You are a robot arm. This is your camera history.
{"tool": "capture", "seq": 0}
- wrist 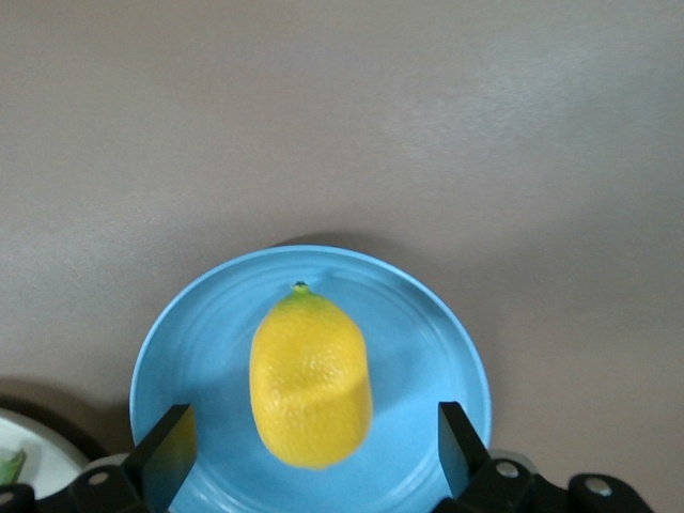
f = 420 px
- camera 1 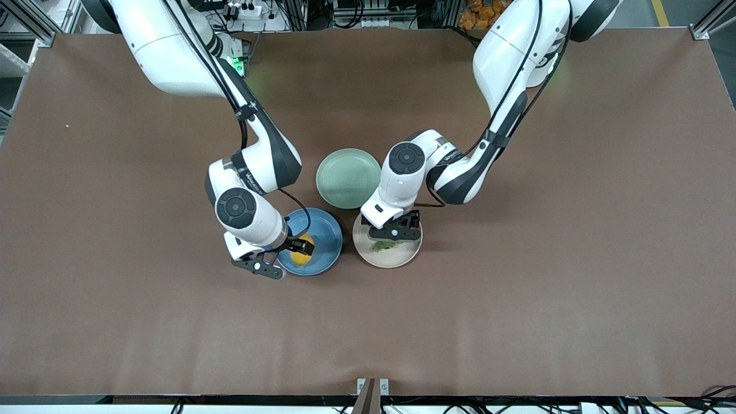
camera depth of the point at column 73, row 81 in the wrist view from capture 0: 8.7 inches
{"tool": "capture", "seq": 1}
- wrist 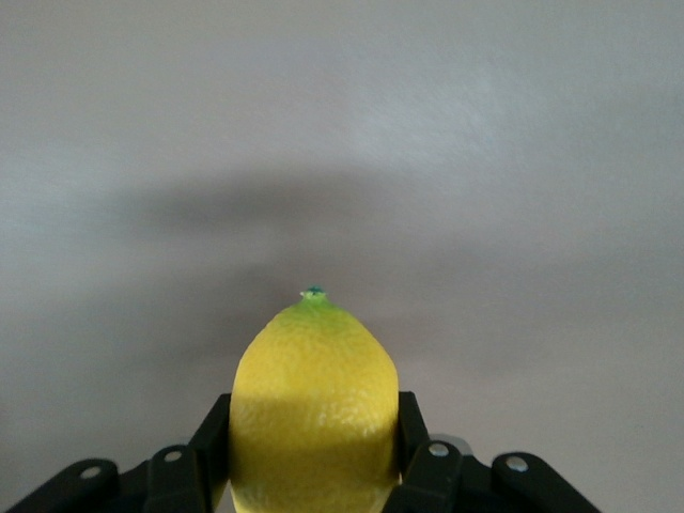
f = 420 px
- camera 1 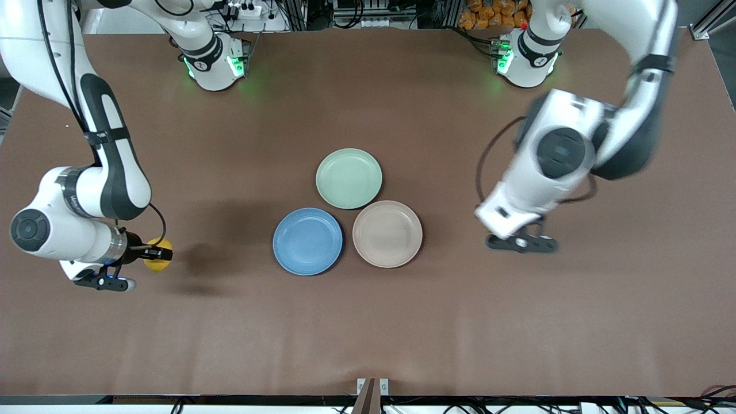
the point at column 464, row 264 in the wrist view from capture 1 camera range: 9.0 inches
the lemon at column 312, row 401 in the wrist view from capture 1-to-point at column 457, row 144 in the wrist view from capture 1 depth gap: 3.7 inches
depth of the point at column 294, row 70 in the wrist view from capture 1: 8.2 inches
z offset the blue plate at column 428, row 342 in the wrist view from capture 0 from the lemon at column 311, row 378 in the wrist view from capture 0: 1.8 inches
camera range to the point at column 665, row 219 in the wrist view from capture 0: 8.7 inches
